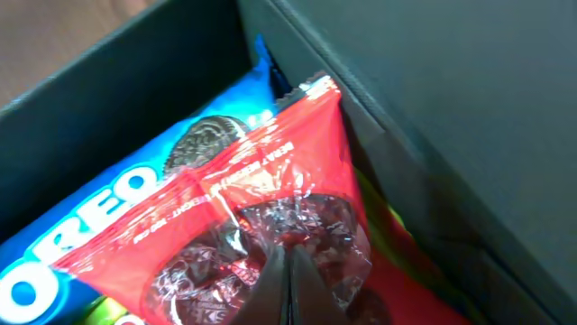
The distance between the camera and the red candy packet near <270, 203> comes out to 10 cm.
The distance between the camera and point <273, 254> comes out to 9 cm.
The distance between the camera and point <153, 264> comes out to 10 cm.
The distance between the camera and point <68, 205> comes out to 12 cm.
